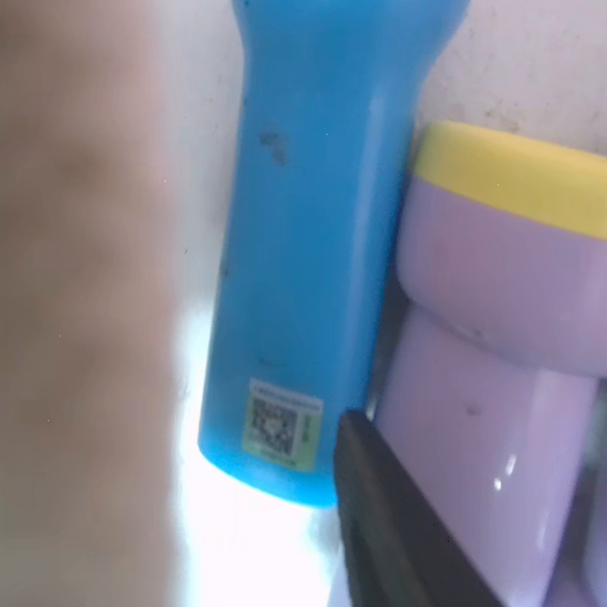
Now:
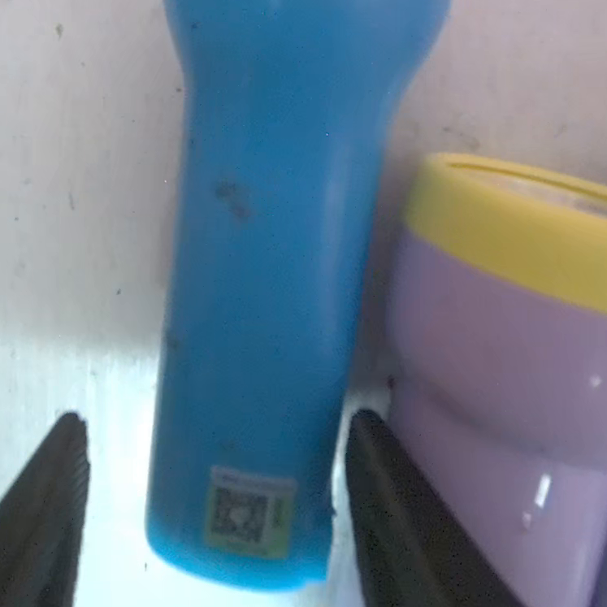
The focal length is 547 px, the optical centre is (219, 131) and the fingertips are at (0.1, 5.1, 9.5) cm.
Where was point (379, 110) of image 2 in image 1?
[407, 78]
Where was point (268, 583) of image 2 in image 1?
[299, 494]
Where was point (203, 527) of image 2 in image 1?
[242, 434]
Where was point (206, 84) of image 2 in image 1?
[257, 51]
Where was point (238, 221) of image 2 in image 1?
[279, 165]
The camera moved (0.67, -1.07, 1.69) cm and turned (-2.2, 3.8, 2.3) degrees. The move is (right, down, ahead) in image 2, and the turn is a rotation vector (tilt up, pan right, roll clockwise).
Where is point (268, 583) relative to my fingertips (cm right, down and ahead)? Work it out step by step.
Match in image 1: (299, 494)
Lens distortion: small
Corrected for the turn = (299, 494) rotated by (2.2, -3.8, -2.3) degrees = (274, 459)
Parallax in y = 459 - 583 = -124 px
Pixels from centre = 459 - 131 = 328 px
Depth = (focal length * move down - pixels from centre * move ahead) / parallax = (547 * (-1.07) - 328 * 1.69) / (-124) = (-585.29 - 554.32) / (-124) = -1139.61 / (-124) = 9.2 cm
Right of the camera ≈ 0.8 cm
Down from the camera ≈ 7.1 cm
Offset = (right, down, depth) - fingertips = (0.8, 7.1, 9.2) - (0.1, 5.1, 9.5) = (0.7, 2.0, -0.3) cm
Would closing now pinch that exact spot? maybe
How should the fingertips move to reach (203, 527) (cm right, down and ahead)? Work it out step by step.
Match in image 1: (242, 434)
Lens distortion: small
Corrected for the turn = (242, 434) rotated by (2.2, -3.8, -2.3) degrees = (217, 406)
Parallax in y = 406 - 527 = -121 px
Pixels from centre = 406 - 131 = 275 px
Depth = (focal length * move down - pixels from centre * move ahead) / parallax = (547 * (-1.07) - 275 * 1.69) / (-121) = (-585.29 - 464.75) / (-121) = -1050.04 / (-121) = 8.7 cm
Right of the camera ≈ -0.2 cm
Down from the camera ≈ 5.9 cm
Offset = (right, down, depth) - fingertips = (-0.2, 5.9, 8.7) - (0.1, 5.1, 9.5) = (-0.3, 0.8, -0.8) cm
Would closing now pinch that exact spot? yes
